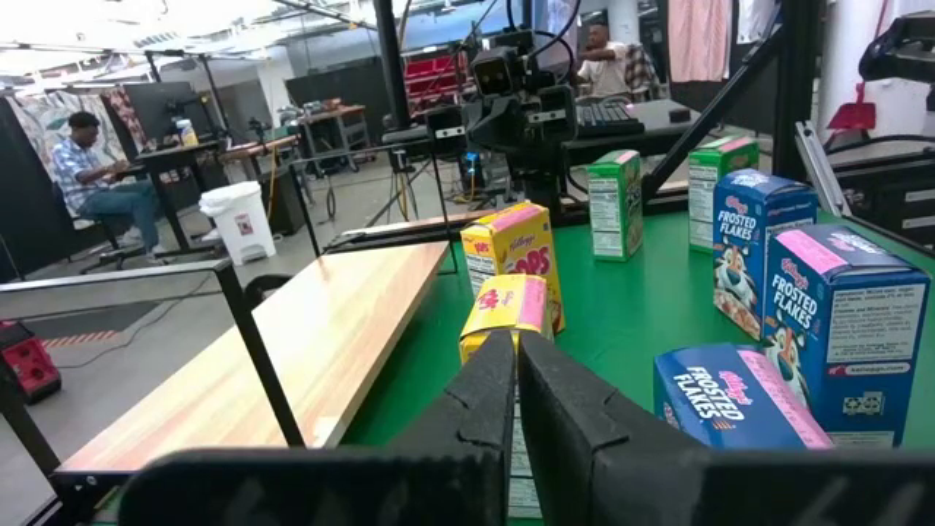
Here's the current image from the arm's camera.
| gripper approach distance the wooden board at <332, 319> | 326 millimetres |
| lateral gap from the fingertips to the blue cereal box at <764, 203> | Right: 204 millimetres |
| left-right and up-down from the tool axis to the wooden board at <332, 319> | Left: 149 millimetres, down: 153 millimetres |
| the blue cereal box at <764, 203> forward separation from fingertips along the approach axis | 245 millimetres |
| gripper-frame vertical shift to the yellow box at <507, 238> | Down: 56 millimetres |
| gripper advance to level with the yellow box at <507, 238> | 280 millimetres |
